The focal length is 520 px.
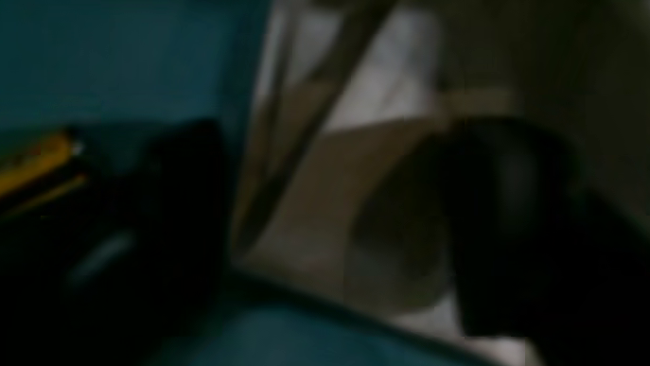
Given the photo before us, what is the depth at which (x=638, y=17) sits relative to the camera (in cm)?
9.7

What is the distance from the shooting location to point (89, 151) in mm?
110

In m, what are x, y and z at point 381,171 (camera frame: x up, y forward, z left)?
(0.002, 0.117, -0.013)

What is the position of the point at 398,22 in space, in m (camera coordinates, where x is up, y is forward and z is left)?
(0.034, 0.111, -0.016)

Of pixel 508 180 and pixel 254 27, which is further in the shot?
pixel 254 27

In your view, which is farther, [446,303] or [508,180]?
[446,303]

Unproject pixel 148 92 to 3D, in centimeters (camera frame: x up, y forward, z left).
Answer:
(2.0, 11.5, 3.8)

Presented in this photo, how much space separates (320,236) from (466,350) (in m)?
0.048

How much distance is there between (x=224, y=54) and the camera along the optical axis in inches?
4.50

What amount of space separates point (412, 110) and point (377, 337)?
5.5 centimetres

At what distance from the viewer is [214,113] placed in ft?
0.380

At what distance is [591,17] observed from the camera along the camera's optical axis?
4.06 inches

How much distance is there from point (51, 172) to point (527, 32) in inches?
4.06

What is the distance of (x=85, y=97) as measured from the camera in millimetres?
114

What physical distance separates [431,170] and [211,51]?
5.5 cm

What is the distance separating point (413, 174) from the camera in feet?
0.384

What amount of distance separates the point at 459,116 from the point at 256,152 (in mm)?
46

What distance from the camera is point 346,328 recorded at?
0.124 metres

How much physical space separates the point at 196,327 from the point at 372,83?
7.0 cm

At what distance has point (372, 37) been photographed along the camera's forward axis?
111mm
